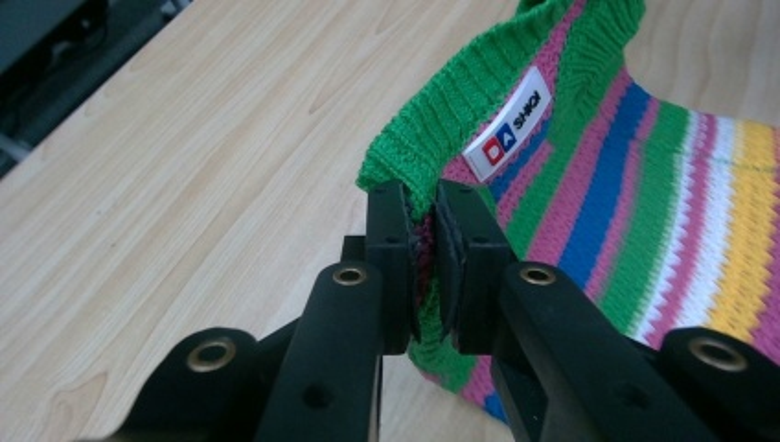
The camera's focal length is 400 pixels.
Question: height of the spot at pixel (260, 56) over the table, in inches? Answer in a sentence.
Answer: It's 0.0 inches up.

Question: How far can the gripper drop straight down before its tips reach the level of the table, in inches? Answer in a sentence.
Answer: I'd estimate 2.8 inches.

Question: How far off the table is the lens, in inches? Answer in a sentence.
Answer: It's 6.7 inches up.

